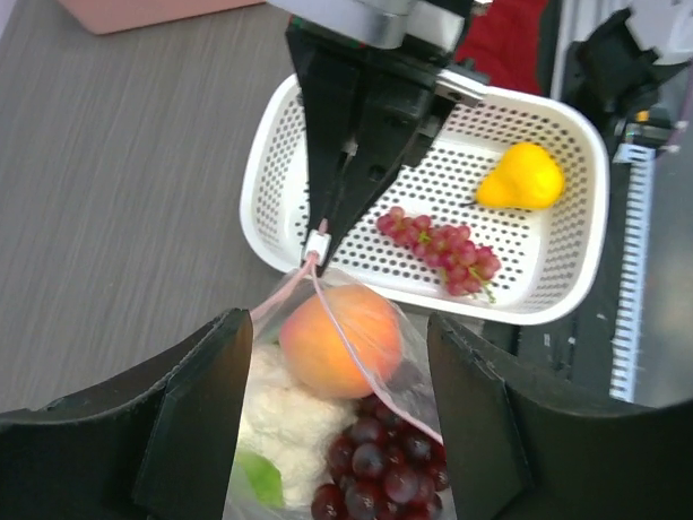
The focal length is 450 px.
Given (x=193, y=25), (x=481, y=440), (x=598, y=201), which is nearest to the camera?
(x=481, y=440)

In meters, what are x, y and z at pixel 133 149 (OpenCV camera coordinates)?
(-0.272, -0.141, 0.566)

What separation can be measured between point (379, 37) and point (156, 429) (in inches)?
4.46

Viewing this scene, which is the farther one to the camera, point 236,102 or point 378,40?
point 236,102

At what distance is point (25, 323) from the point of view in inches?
20.55

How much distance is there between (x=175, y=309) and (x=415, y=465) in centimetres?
35.7

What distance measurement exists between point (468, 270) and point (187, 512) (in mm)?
416

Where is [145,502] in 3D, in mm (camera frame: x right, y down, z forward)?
(-32, 39, 70)

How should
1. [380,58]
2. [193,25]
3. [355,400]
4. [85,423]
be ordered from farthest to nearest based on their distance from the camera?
[193,25]
[355,400]
[380,58]
[85,423]

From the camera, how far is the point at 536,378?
3.44 inches

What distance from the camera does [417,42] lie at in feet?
0.535

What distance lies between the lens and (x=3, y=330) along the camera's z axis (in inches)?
20.52

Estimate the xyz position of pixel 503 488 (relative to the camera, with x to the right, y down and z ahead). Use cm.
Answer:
(2.9, 4.2, 8.0)

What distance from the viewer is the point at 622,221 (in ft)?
1.692

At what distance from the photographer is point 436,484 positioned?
26.6 centimetres

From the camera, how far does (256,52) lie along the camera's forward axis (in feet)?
1.935

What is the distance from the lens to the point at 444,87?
17.3 centimetres

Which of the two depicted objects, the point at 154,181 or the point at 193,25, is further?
the point at 193,25

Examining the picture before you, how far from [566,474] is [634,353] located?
1.706 ft

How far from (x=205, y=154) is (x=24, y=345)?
1.020 feet

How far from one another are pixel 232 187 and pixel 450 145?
0.272m

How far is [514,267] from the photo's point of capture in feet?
1.666

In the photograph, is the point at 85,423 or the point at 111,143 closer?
the point at 85,423
